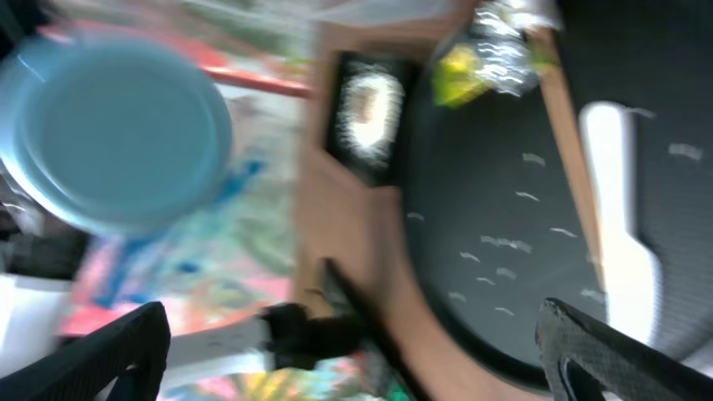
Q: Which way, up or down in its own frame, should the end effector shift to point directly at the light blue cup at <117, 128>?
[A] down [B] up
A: B
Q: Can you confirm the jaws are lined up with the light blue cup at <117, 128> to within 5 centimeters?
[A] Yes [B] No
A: B
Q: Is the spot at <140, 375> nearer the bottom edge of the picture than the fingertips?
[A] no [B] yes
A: B
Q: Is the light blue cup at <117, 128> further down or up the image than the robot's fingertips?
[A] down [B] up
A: B
